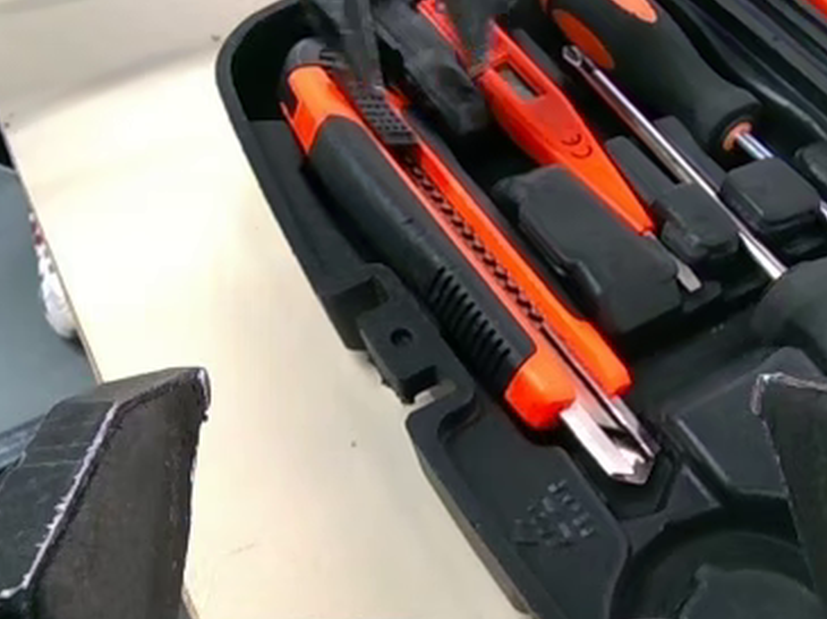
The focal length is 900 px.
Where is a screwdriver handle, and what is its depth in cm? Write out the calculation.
Location: (594, 3)
Endpoints: (619, 80), (672, 21)
Apparent size = √((672 - 619)² + (80 - 21)²) = 79 px
True size ≈ 2.1 cm
Distance = focal length × true size / apparent size = 900 × 2.1 / 79 = 23.9 cm
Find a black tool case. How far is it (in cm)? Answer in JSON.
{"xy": [698, 547], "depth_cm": 17.9}
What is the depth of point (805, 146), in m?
0.234
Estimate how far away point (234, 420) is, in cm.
21.7
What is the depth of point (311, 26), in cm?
26.1
